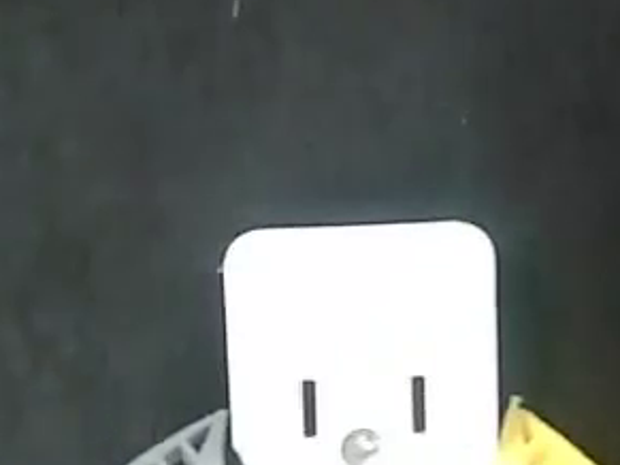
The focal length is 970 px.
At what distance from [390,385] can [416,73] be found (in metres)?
0.039

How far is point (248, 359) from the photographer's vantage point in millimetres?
114

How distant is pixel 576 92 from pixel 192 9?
48 mm

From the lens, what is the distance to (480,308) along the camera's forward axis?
11.1cm

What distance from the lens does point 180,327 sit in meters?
0.121

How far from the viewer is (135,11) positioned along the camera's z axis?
12.1cm

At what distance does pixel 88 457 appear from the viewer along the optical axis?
121mm

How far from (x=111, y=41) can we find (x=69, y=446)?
5.1cm

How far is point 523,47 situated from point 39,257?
0.214ft

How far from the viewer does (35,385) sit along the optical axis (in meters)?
0.121

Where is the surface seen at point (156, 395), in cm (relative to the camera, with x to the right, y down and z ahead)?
(-1.9, 2.0, 12.1)

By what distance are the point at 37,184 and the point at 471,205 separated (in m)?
0.054

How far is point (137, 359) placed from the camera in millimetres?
121

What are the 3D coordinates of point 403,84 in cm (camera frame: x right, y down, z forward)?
(1.2, -1.8, 12.1)

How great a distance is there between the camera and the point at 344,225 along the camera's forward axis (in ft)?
0.392

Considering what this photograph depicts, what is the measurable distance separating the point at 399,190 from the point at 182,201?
0.027 m

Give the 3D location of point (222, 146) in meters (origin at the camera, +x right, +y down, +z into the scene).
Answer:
(-0.011, -0.011, 0.121)

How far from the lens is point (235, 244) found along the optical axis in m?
0.119
